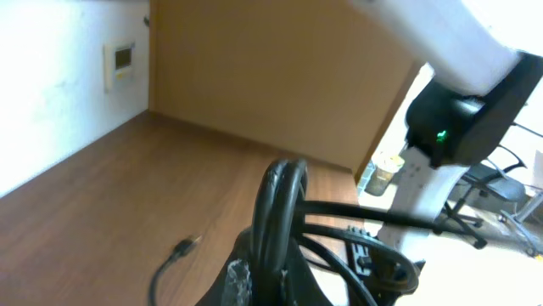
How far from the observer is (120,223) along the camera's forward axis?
564mm

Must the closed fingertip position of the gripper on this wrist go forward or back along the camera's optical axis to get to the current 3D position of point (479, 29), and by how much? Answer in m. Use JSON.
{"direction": "forward", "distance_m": 0.157}

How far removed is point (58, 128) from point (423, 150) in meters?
0.756

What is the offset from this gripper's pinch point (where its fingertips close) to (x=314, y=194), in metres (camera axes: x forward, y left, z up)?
(0.732, -0.128, -0.088)

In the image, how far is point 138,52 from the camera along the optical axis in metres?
0.873

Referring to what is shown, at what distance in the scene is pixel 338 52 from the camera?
33.23 inches

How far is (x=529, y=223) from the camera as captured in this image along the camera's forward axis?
2436 millimetres

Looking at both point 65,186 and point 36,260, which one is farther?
point 65,186

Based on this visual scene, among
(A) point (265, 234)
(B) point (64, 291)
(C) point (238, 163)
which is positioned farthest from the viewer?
(C) point (238, 163)

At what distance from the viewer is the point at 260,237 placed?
0.260 feet

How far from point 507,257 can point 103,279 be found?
9.653 feet

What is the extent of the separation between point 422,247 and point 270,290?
437mm

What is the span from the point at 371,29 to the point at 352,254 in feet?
2.058

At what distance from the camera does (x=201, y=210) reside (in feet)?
2.152

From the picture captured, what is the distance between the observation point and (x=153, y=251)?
52.9 cm

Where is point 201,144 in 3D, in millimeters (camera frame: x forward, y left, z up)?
(915, 234, 31)

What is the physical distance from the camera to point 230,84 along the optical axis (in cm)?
95.0

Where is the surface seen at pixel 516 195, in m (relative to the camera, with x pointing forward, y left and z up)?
(1.927, -1.727, -0.293)

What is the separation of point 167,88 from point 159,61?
0.096 metres

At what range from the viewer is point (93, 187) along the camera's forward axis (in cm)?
63.1

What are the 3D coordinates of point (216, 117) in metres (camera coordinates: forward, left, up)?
(1.019, 0.204, 0.132)

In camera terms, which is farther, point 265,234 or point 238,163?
point 238,163

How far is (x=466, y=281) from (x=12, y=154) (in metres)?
2.488

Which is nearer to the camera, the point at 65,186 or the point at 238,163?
the point at 65,186

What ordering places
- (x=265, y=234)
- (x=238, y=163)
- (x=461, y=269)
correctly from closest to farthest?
(x=265, y=234), (x=238, y=163), (x=461, y=269)

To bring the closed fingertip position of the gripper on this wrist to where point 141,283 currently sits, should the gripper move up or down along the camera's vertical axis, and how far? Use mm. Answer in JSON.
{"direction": "down", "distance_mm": 189}

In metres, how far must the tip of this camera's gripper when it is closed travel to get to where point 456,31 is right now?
0.270
